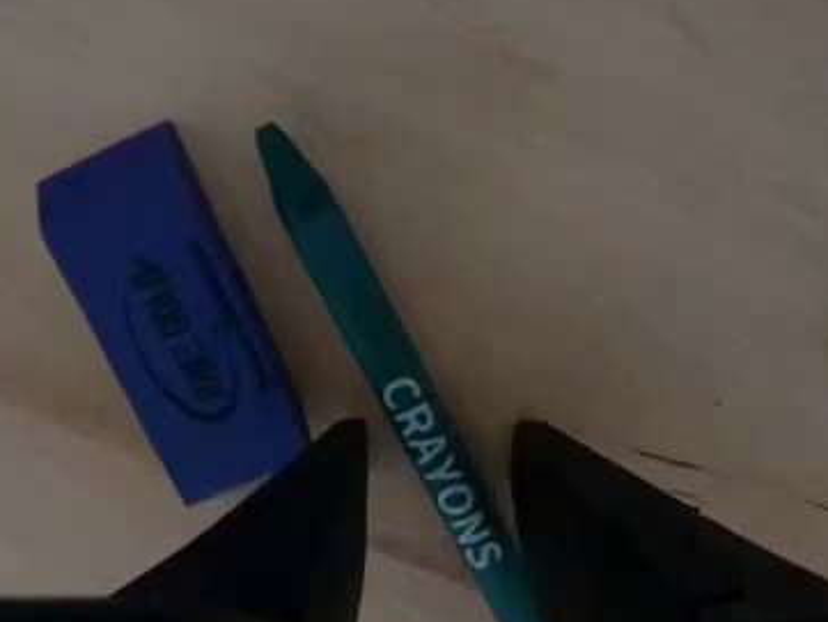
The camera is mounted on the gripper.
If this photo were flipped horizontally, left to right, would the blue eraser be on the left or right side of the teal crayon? right
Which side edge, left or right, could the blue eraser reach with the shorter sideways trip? left
